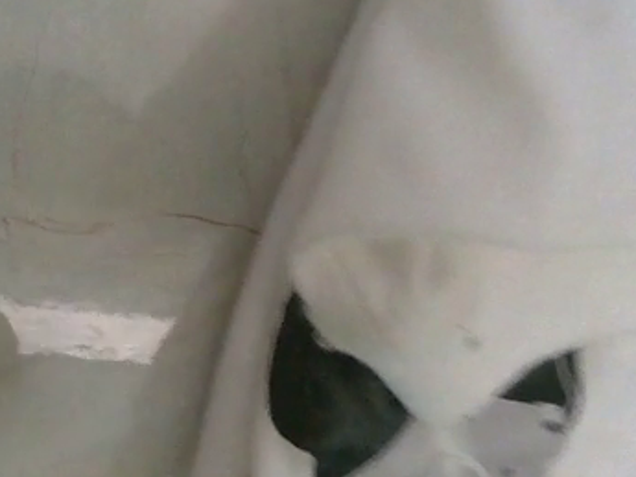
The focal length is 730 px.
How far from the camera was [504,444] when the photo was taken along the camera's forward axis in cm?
13.0

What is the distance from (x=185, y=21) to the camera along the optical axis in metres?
0.097

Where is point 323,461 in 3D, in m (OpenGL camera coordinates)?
(0.001, -0.036, -0.115)

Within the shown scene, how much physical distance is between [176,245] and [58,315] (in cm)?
2.0

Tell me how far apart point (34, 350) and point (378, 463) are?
0.058 meters

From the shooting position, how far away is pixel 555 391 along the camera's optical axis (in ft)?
0.440

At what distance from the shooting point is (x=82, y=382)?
0.351 ft

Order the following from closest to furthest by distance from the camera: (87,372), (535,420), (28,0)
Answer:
(28,0) → (87,372) → (535,420)

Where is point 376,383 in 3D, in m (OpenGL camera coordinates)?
(0.009, -0.023, -0.112)

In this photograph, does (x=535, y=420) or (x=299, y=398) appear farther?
(x=535, y=420)

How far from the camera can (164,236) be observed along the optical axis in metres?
0.106

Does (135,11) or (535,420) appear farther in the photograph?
(535,420)

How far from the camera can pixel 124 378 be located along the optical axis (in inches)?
4.37

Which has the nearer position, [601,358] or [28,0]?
[28,0]

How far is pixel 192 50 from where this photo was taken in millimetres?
99

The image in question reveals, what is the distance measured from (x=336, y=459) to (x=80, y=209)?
5.6 centimetres

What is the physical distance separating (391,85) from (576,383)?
2.93 inches

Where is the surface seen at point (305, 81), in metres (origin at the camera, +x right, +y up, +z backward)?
(-0.002, 0.023, -0.109)

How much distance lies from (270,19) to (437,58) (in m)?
0.024

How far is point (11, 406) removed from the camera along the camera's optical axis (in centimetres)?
10.2

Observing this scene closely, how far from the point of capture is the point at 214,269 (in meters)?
0.113

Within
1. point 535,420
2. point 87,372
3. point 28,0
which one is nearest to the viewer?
point 28,0
